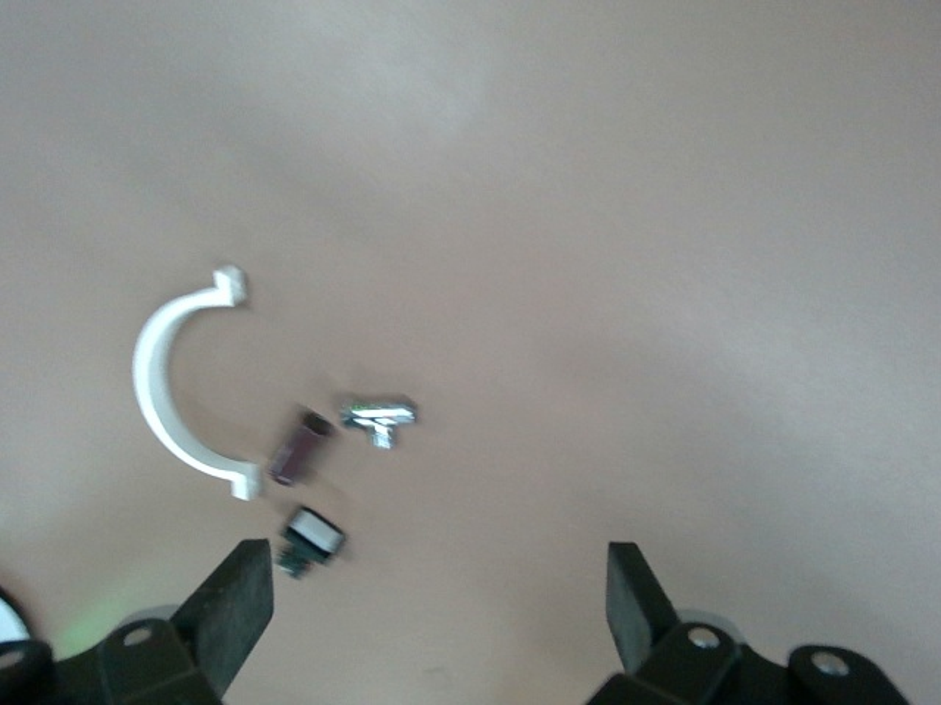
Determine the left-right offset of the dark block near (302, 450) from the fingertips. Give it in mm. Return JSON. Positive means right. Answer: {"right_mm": -137}
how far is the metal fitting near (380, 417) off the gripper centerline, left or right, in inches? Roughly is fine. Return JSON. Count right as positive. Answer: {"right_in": -3}
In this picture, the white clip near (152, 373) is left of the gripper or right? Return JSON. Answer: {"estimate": "left"}
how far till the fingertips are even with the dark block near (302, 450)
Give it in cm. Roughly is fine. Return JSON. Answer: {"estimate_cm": 32}
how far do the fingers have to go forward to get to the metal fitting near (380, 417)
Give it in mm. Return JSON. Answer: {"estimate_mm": 307}
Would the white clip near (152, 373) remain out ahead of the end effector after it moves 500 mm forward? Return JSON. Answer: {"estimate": false}
